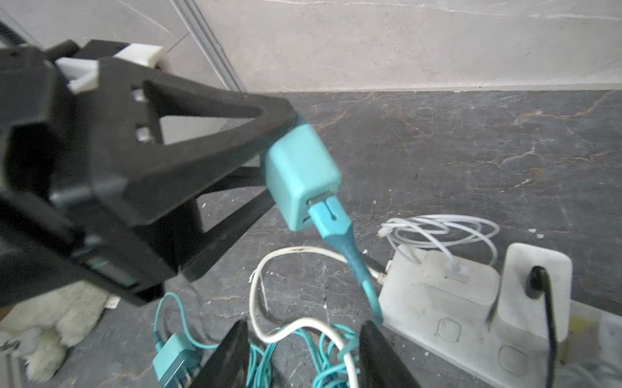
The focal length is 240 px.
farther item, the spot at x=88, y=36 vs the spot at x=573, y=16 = spot at x=88, y=36
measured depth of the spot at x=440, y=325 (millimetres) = 207
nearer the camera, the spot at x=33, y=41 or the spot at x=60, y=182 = spot at x=60, y=182
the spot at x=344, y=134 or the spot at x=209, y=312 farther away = spot at x=344, y=134
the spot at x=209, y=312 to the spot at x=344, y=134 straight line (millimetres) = 340
